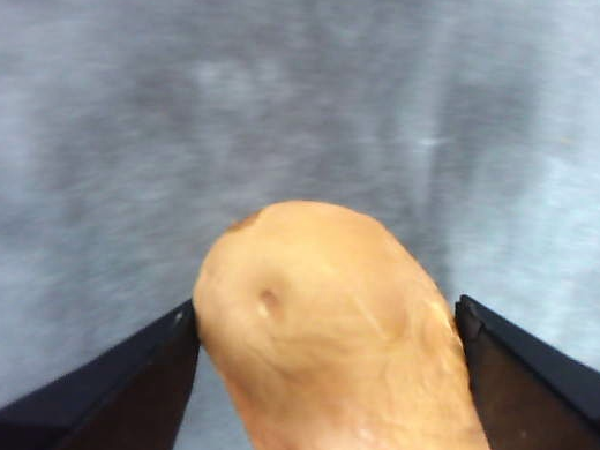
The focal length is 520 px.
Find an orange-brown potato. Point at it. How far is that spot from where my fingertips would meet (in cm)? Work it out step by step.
Where the fingertips would meet: at (329, 314), depth ≈ 13.3 cm
Orange-brown potato: at (332, 357), depth ≈ 10.5 cm
Forward = object depth - fingertip depth = 10.5 - 13.3 = -2.8 cm
Right of the fingertips ≈ 0.1 cm
Down from the fingertips ≈ 0.3 cm
Total distance = √(forward² + right² + down²) = √((-2.8)² + 0.1² + 0.3²) = 2.8 cm
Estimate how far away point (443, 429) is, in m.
0.106
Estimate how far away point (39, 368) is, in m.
0.148
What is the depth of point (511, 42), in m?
0.172
